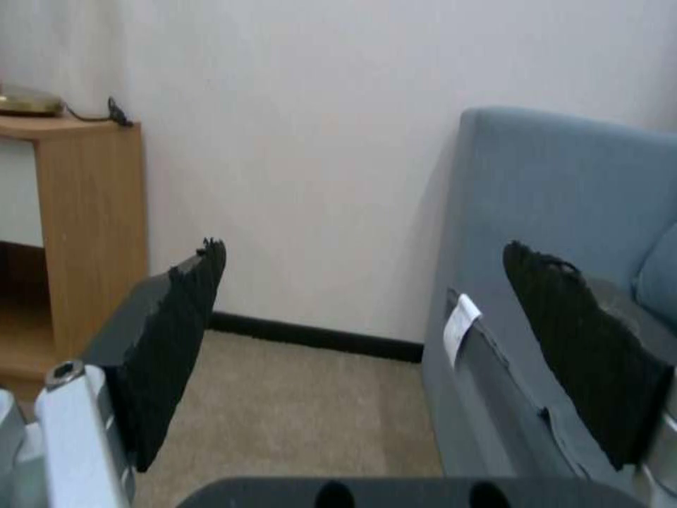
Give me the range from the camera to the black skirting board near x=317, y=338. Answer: 104.4 cm
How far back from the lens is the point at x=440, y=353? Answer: 83.0 cm
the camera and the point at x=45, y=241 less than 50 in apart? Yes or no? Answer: yes
